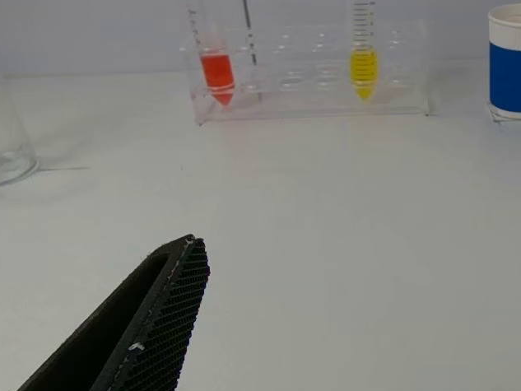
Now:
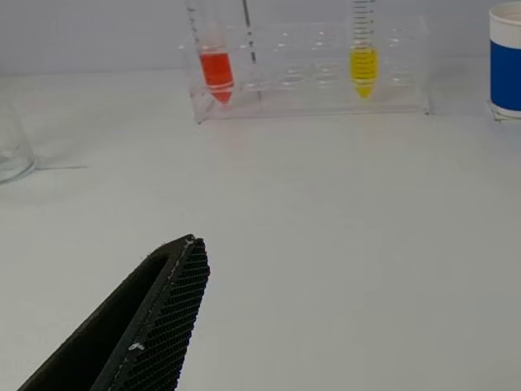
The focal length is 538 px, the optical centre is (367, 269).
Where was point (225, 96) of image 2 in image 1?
[226, 98]
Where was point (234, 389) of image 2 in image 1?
[234, 388]
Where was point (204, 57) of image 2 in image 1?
[205, 58]
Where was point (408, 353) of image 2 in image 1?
[407, 352]
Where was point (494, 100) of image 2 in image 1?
[493, 101]
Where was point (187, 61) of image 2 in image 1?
[188, 63]
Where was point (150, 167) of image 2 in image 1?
[151, 168]
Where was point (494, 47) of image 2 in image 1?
[493, 49]
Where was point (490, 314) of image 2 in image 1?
[488, 314]
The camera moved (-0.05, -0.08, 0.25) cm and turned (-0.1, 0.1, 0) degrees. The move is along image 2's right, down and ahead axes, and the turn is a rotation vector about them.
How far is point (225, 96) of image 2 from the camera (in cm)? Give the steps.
In image 1: (226, 98)
Lens distortion: small
Corrected for the turn = (226, 98) rotated by (0.1, -0.1, 0) degrees = (225, 97)
Disparity in y = 97 - 96 = 1 px, too small to triangulate
Estimated depth ~ 53.9 cm
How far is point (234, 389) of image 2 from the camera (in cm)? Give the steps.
In image 1: (234, 388)
Lens distortion: small
Corrected for the turn = (234, 388) rotated by (0.1, -0.1, 0) degrees = (233, 387)
Disparity in y = 387 - 389 = -2 px, too small to triangulate
Estimated depth ~ 27.1 cm
